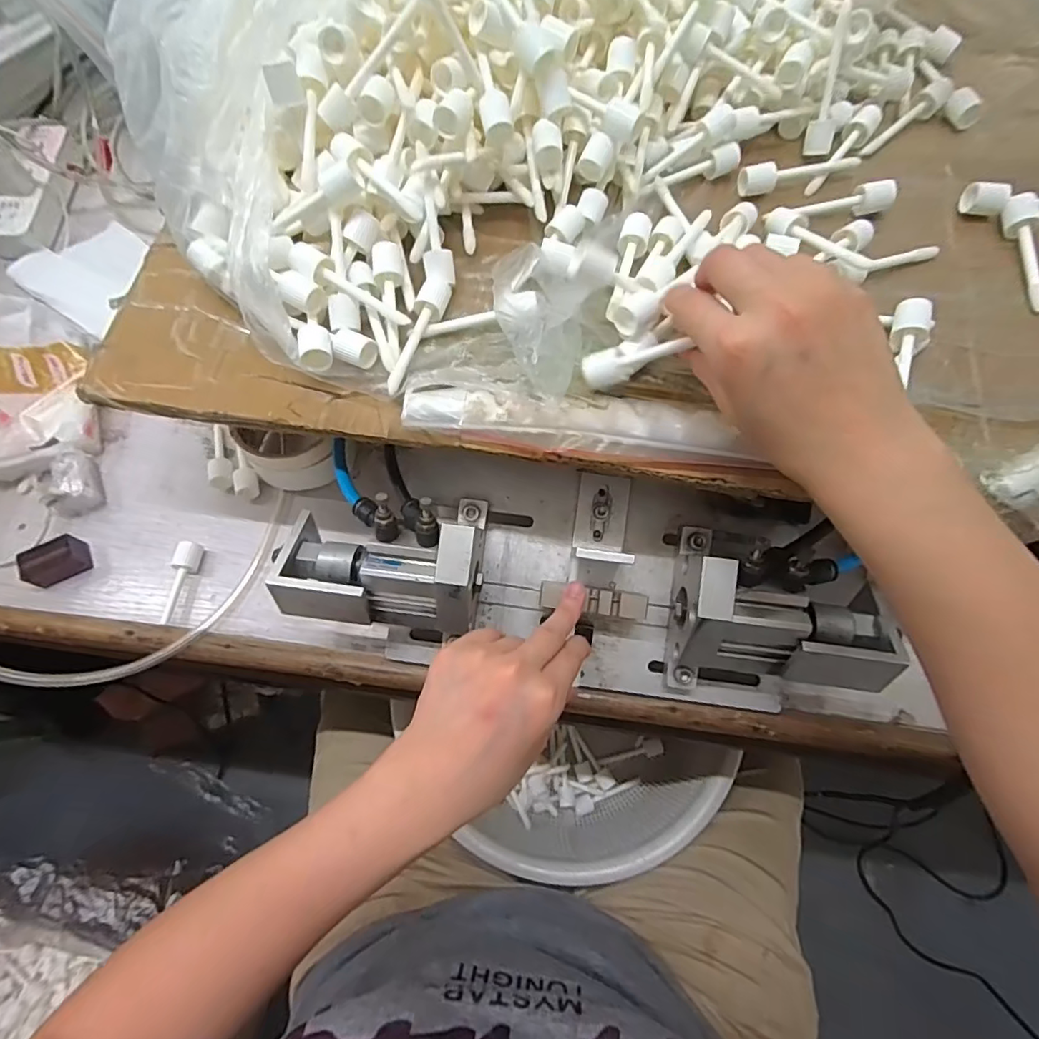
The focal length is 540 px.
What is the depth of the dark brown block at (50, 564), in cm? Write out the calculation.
Edges: (18, 576), (89, 546)
True size ≈ 6.0 cm
Size in pixels = √((89 − 18)² + (576 − 546)²) = 77 px
Distance = focal length × true size ÷ size in pixels = 540 × 6.0 ÷ 77 = 42.1 cm
